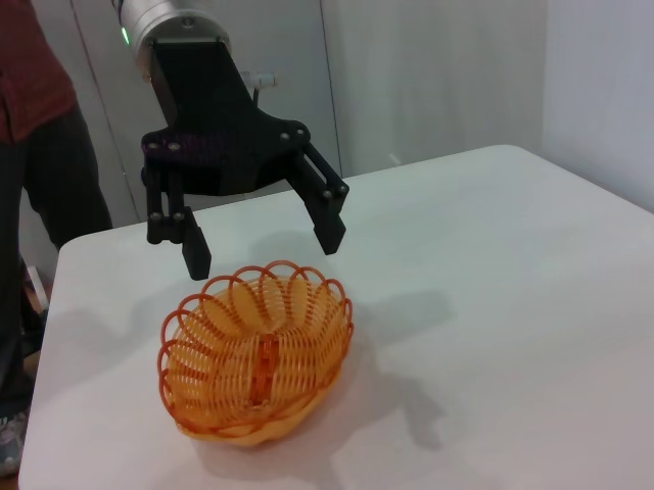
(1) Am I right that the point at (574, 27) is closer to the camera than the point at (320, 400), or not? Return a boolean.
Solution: false
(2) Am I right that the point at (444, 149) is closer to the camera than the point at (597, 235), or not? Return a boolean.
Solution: false
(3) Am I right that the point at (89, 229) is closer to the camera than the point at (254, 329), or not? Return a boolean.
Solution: false
